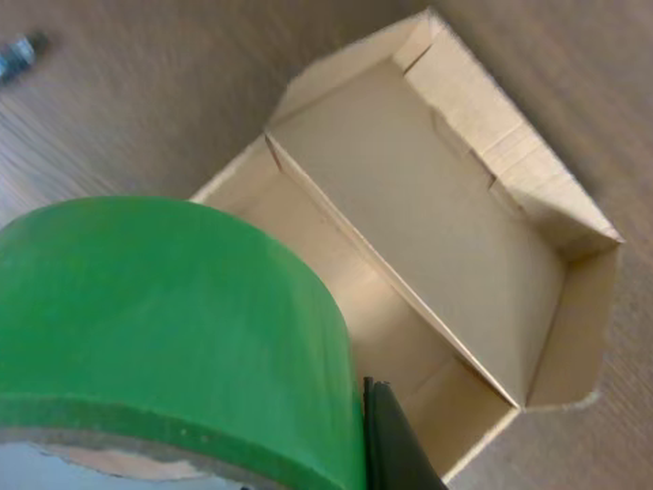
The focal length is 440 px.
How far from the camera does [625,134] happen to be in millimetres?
316

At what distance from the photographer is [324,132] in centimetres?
23.6

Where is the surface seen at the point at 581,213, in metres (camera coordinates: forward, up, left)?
(0.282, 0.021, -0.168)

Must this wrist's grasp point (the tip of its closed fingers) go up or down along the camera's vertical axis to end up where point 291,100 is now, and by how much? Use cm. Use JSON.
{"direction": "up", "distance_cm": 10.6}

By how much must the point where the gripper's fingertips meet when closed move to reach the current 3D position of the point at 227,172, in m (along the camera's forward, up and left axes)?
(0.118, 0.069, 0.051)

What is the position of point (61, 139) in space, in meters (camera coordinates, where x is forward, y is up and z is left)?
(0.312, 0.073, 0.182)

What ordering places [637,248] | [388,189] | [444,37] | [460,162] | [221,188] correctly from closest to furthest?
[221,188] → [388,189] → [444,37] → [460,162] → [637,248]

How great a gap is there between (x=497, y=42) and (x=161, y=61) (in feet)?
0.784

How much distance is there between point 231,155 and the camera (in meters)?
0.313

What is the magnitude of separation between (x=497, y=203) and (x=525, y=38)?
0.417 ft

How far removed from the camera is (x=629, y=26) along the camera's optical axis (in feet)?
1.025

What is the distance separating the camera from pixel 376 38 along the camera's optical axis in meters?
0.250

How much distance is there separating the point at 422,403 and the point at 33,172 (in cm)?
31.5

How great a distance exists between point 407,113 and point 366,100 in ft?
0.107

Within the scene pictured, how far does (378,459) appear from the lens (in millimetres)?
64

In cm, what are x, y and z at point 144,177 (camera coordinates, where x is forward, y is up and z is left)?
(31.4, 4.7, 12.6)

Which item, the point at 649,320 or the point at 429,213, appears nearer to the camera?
the point at 429,213

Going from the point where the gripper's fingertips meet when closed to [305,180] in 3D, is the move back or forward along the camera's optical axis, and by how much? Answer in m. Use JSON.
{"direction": "forward", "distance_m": 0.126}

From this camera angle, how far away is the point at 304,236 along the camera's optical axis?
1.037 feet

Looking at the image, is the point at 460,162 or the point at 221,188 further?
the point at 460,162

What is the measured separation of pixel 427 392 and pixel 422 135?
0.180 m

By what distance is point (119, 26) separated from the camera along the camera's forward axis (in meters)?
0.309

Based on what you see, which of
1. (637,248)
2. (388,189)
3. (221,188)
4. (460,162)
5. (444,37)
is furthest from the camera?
(637,248)

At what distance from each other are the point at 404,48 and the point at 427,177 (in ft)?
0.300

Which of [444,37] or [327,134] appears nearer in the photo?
[327,134]

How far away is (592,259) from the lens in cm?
28.9

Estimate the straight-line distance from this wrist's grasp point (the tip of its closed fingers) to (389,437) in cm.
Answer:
2.7
